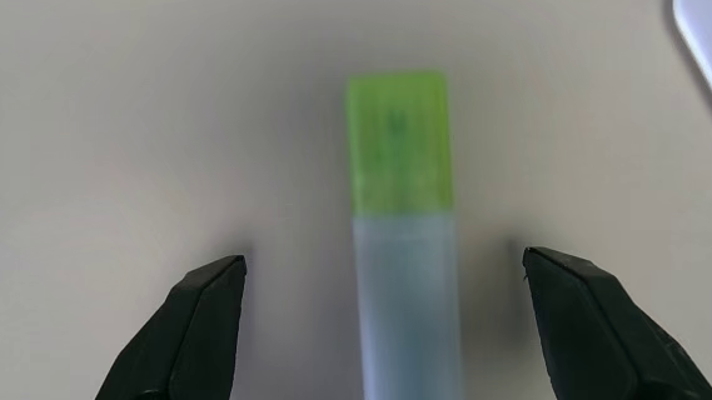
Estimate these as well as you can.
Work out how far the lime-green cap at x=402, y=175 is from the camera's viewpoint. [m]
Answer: 0.127 m
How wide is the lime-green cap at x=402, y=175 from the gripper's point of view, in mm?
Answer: 26 mm
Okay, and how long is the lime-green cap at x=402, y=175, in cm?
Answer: 3.6 cm
